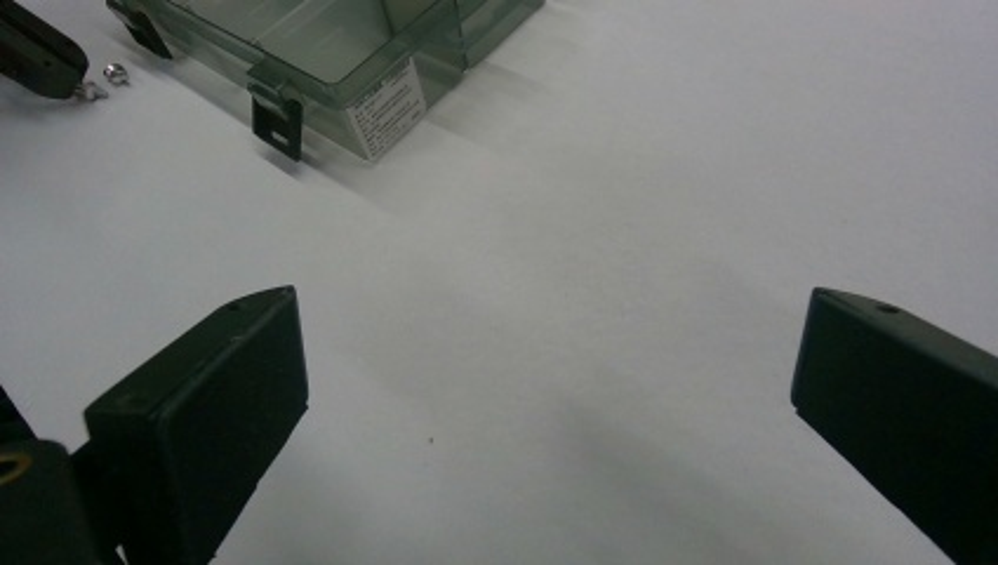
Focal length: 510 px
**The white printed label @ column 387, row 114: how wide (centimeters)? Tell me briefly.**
Somewhere near 3.4 cm.

